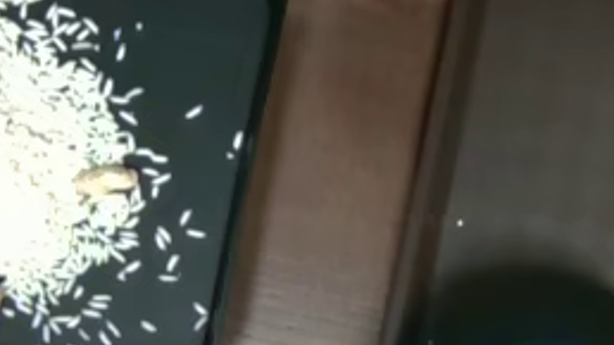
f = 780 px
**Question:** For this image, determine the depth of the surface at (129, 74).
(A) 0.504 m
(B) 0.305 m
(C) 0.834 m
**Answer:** B

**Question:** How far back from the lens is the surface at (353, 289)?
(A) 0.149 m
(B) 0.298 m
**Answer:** B

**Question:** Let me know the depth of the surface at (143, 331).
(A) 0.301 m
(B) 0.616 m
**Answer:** A

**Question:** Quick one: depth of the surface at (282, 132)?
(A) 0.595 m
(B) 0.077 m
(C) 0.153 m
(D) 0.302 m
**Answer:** D

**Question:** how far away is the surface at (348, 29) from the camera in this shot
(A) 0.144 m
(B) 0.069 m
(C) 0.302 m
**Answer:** C

